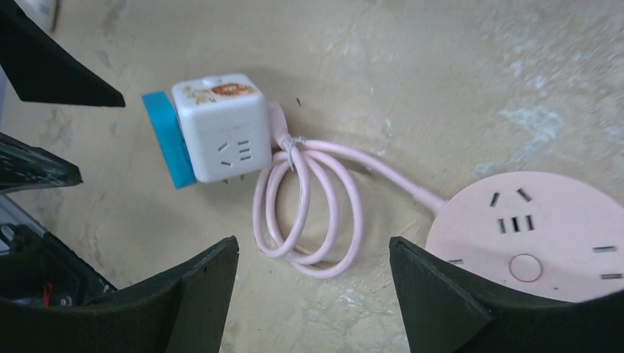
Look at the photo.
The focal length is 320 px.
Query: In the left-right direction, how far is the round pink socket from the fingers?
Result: 4.3 in to the right.
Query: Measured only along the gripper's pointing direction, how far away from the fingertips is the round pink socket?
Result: Around 0.4 in.
